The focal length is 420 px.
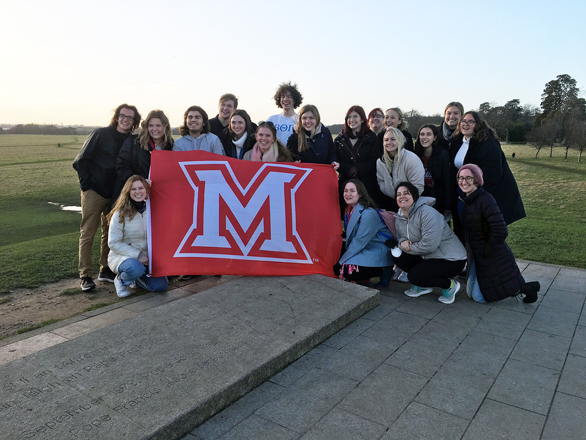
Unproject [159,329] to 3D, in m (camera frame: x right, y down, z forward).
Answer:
(-1.23, 1.01, 3.86)

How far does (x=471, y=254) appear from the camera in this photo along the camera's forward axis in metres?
5.17

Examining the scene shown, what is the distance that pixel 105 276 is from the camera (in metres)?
6.02

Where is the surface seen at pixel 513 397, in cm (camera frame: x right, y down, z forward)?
(166, 133, 316)

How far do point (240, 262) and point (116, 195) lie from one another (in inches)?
77.6

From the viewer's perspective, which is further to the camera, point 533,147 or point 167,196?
point 533,147

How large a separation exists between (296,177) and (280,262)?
1.19 m

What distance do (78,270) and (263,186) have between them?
124 inches

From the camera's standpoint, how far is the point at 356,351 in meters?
3.86

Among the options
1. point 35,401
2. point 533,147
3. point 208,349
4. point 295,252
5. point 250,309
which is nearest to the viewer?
point 35,401

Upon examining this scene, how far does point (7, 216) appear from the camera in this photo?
1181cm

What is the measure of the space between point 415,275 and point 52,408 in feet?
12.9

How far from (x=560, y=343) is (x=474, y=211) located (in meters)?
1.59

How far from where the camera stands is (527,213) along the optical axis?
13758 millimetres

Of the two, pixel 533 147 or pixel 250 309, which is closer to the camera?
pixel 250 309

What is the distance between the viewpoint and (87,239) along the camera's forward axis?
5734 millimetres

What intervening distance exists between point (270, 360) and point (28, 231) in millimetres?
8978

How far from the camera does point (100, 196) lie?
5.79 metres

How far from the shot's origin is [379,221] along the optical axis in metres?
5.45

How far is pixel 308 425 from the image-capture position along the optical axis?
9.23 feet

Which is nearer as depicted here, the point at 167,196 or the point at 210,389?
the point at 210,389

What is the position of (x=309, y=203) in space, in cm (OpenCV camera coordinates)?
(22, -22, 567)

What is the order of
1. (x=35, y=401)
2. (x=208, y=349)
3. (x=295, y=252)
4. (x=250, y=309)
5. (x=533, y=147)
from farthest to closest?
(x=533, y=147) → (x=295, y=252) → (x=250, y=309) → (x=208, y=349) → (x=35, y=401)
